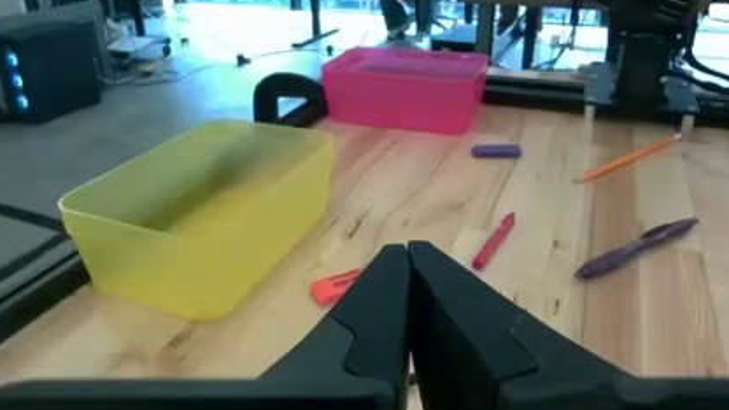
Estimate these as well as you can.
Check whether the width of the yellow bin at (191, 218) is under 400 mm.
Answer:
yep
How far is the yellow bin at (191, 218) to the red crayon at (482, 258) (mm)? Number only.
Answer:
238
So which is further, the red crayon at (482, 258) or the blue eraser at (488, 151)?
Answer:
blue eraser
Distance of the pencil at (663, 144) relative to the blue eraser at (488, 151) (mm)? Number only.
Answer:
191
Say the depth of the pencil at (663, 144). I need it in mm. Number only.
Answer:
602
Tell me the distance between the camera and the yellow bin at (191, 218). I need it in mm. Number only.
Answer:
475
